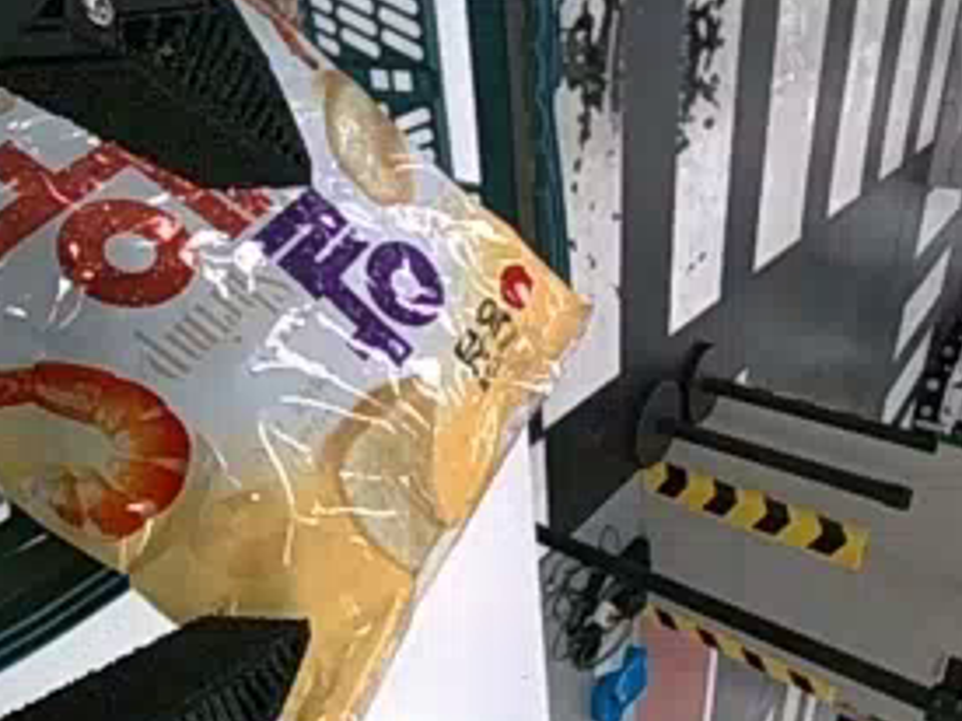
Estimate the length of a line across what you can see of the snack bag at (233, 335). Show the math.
Real size ≈ 14.7 cm
Endpoints: (61, 534), (403, 140)
Size in the image = √((403 - 61)² + (534 - 140)²) = 522 px
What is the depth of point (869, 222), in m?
4.608
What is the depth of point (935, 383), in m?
8.797
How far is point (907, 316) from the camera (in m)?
6.639
